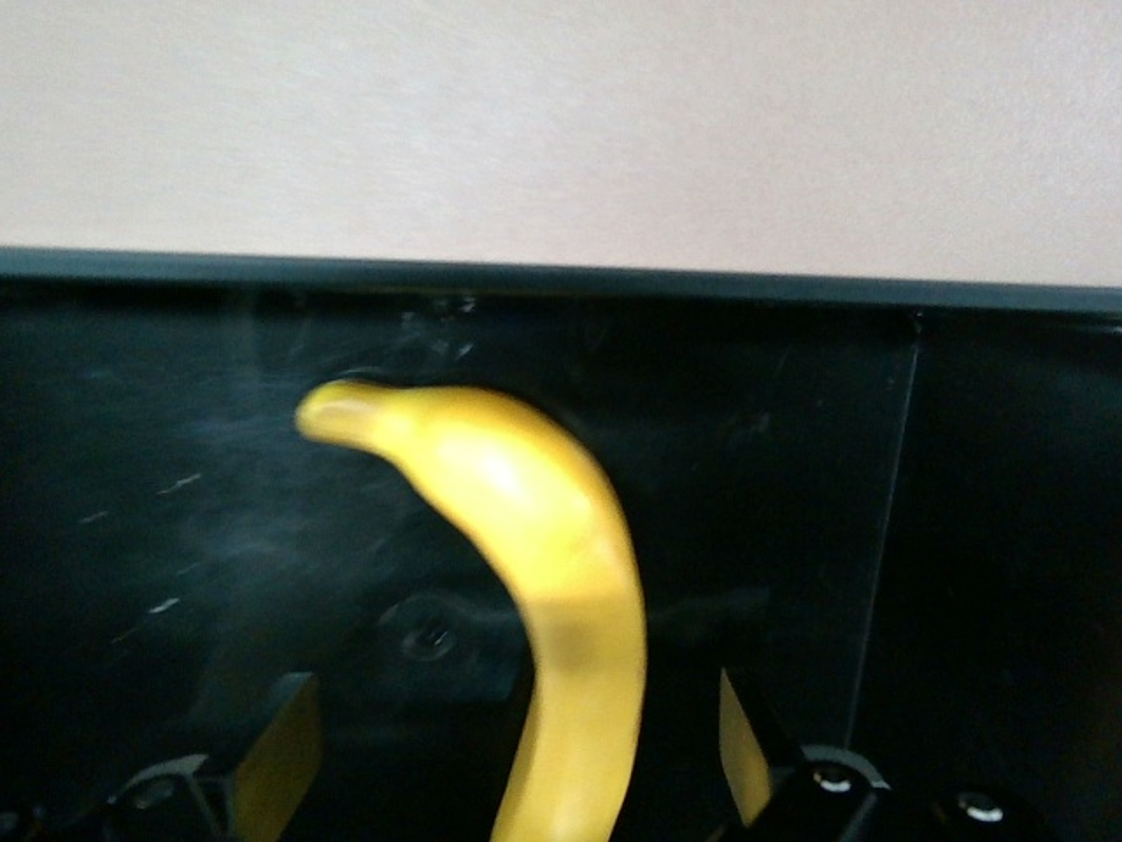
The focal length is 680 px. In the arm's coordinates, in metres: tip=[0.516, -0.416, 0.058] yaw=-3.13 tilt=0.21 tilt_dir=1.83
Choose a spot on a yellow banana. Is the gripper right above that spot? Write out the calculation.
Yellow banana: pixel (547, 577)
Spot straight below the gripper: (524, 625)
Offset right in the picture ≈ 0.006 m
Offset up in the picture ≈ 0.016 m
Picture right, in the arm's axes = (cos(yaw), sin(yaw)) = (cos(-3.13), sin(-3.13)) = (-1.000, -0.012)
Picture up, in the arm's axes = (-sin(yaw), cos(yaw)) = (0.012, -1.000)
Move = offset right · picture right + offset up · picture up = 0.006 · (-1.000, -0.012) + 0.016 · (0.012, -1.000) = (-0.006, -0.016) m
Goal = tip + move = (0.516, -0.416) + (-0.006, -0.016) = (0.510, -0.432) m
Distance to move = √((-0.006)² + (-0.016)²) = 0.017 m
Lined up (within 0.02 m)? 0.017 < 0.02, so yes
